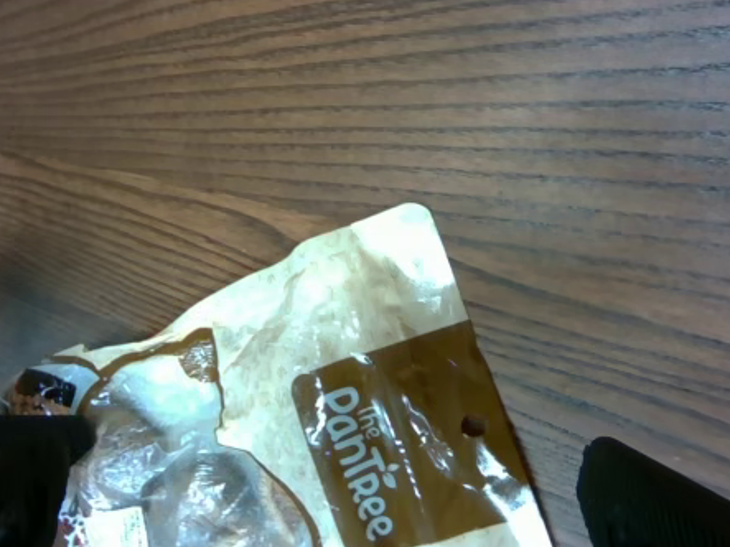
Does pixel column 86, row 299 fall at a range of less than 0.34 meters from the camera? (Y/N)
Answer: Y
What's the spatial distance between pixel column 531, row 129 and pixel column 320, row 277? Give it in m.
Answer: Estimated: 0.087 meters.
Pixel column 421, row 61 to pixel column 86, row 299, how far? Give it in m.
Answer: About 0.197 meters.
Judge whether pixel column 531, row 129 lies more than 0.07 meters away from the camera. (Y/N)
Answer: Y
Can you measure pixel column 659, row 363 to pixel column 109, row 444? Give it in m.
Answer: About 0.214 meters.
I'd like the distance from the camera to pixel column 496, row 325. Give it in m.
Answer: The depth is 0.177 meters.
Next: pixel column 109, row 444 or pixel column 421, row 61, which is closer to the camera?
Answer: That's pixel column 421, row 61.
